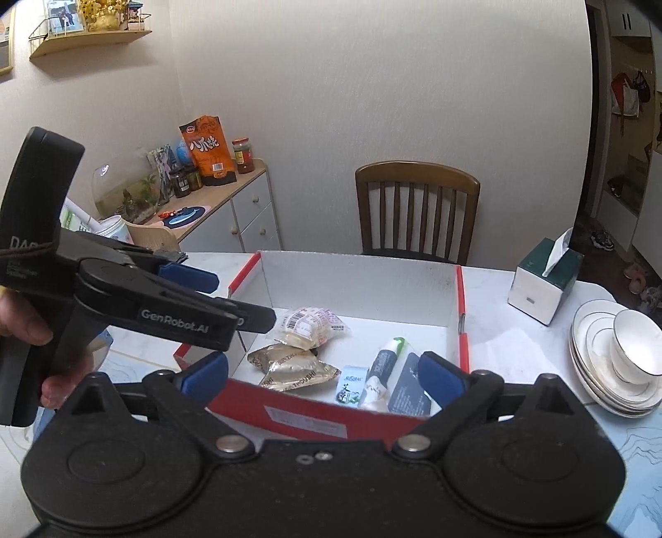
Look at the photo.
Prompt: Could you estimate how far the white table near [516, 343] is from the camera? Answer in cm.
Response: around 37.3 centimeters

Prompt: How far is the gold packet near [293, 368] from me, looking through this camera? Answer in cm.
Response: around 34.6 centimeters

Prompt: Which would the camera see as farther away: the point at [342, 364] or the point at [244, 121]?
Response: the point at [244, 121]

